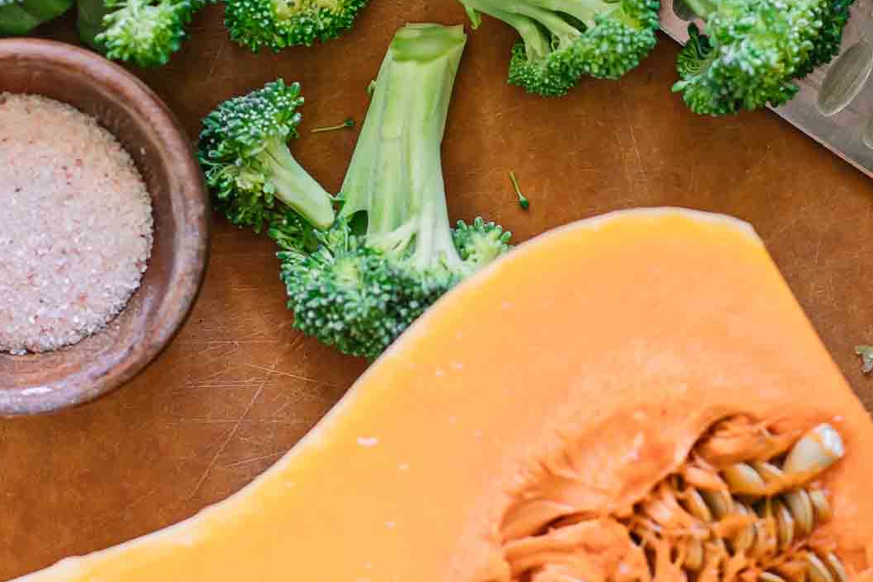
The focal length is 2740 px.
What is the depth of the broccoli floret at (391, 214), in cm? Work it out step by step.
Endpoints: (465, 31), (292, 319)
Physical size: about 6.8 cm
Apparent size = sqrt((465 - 292)^2 + (319 - 31)^2) = 336 px
Depth = focal length * physical size / apparent size = 2740 * 6.8 / 336 = 55.5 cm
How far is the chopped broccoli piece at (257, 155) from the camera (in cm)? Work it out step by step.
Endpoints: (275, 81), (321, 232)
Physical size: about 3.2 cm
Apparent size = sqrt((321 - 275)^2 + (232 - 81)^2) = 158 px
Depth = focal length * physical size / apparent size = 2740 * 3.2 / 158 = 55.5 cm
